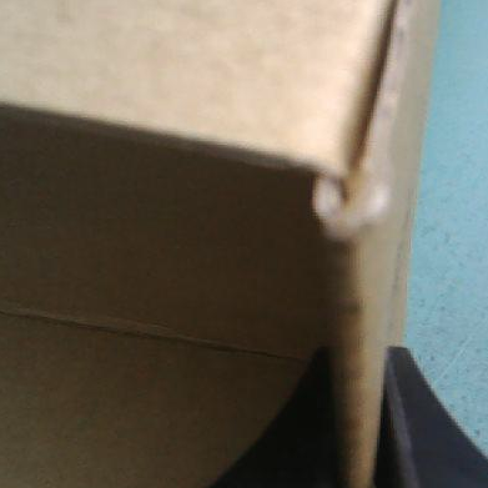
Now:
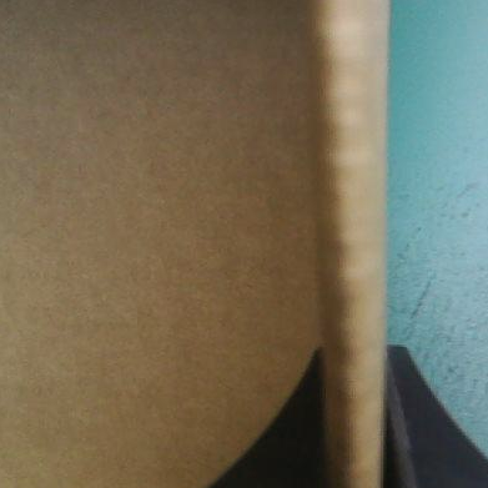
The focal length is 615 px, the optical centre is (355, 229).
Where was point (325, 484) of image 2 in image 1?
on the gripper
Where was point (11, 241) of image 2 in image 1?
out of view
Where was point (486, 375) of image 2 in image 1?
hidden
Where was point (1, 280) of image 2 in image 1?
out of view
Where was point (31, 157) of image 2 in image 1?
out of view
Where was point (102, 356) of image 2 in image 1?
out of view
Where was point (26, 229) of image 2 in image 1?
out of view
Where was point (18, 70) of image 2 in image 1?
out of view
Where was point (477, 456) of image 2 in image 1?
on the gripper
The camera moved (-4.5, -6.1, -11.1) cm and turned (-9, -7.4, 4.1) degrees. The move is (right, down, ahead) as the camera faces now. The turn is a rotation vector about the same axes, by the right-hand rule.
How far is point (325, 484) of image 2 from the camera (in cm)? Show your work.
In image 1: it moves with the camera, so can't triangulate
Estimated depth ≈ 7.5 cm
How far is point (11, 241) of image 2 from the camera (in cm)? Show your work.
In image 1: out of view, so can't triangulate
Estimated depth ≈ 18.9 cm
